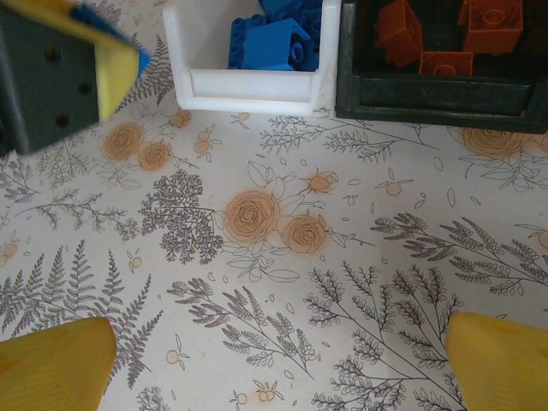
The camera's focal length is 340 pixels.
the spot at (x=76, y=57)-to-black container at (x=428, y=94) depth gap: 6.1 cm.
the spot at (x=147, y=330) camera range: 22.1 cm.
the spot at (x=88, y=183) camera depth: 28.6 cm.
the spot at (x=480, y=384) depth (from camera): 7.9 cm.
depth reading for the spot at (x=48, y=199): 29.0 cm.
depth reading for the spot at (x=423, y=110): 20.0 cm.
the spot at (x=179, y=292) observed depth: 22.7 cm.
the black container at (x=428, y=94) distance from the spot at (x=88, y=183): 27.1 cm.
